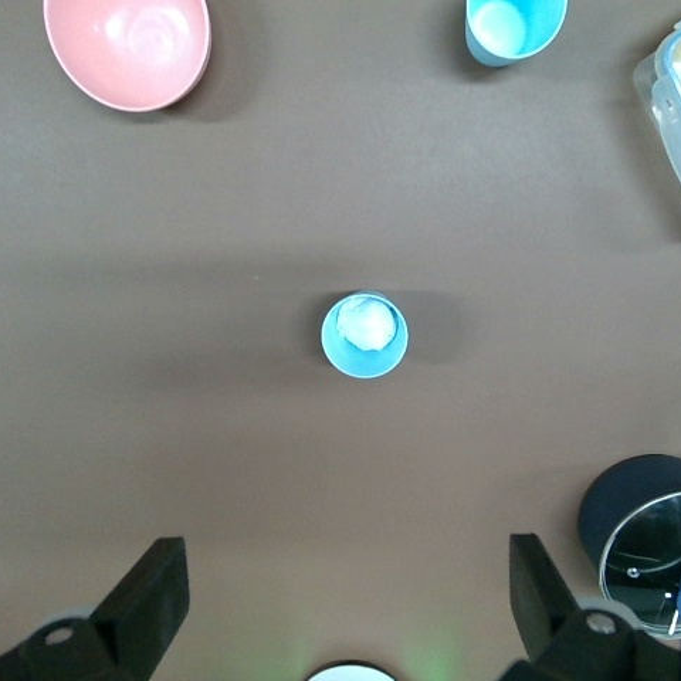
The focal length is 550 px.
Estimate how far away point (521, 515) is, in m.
0.623
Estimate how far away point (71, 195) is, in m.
0.535
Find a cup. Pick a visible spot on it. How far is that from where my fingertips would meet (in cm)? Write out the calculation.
Where the fingertips would meet: at (350, 542), depth ≈ 16.4 cm
Cup: at (507, 31), depth ≈ 48.8 cm
Forward = object depth − fingertip depth = 48.8 − 16.4 = 32.4 cm
Right of the fingertips ≈ 11.9 cm
Down from the fingertips ≈ -33.8 cm
Distance = √(forward² + right² + down²) = √(32.4² + 11.9² + (-33.8)²) = 48.3 cm
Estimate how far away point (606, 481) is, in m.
0.592
